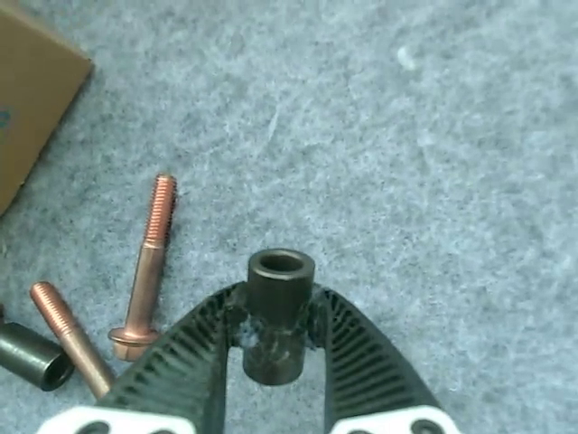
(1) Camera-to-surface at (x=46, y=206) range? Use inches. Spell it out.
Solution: eight inches
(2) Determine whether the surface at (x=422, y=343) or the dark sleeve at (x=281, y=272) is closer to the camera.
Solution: the dark sleeve at (x=281, y=272)
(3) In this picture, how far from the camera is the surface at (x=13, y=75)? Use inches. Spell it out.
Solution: six inches
